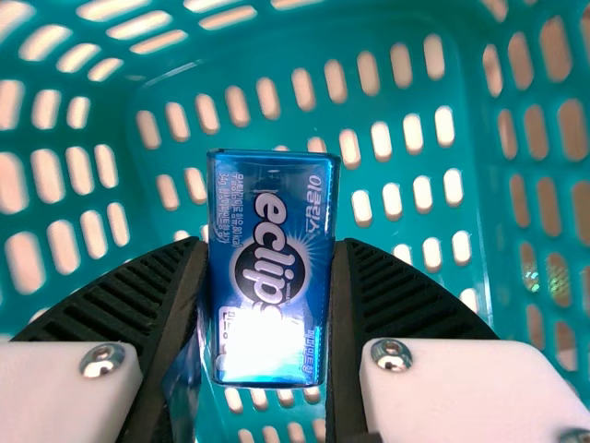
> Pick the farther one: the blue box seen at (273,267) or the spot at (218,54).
That's the spot at (218,54).
